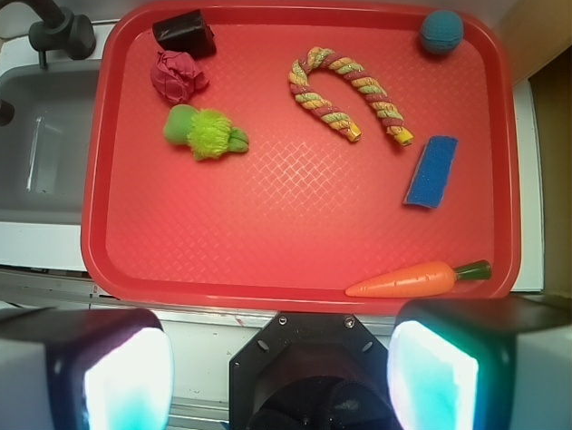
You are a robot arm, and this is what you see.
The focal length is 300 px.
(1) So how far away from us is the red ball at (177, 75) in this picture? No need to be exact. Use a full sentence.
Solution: In this image, the depth of the red ball at (177, 75) is roughly 0.27 metres.
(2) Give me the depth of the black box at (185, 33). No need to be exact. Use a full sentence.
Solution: The distance between the lens and the black box at (185, 33) is 0.27 metres.
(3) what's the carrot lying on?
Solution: the red tray
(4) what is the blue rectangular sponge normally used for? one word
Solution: cleaning
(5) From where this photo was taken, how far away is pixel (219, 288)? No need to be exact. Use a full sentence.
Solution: The range from the camera to pixel (219, 288) is 0.28 metres.
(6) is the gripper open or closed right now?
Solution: The gripper is open.
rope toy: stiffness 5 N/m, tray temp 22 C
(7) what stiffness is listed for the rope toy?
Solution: 5 N/m
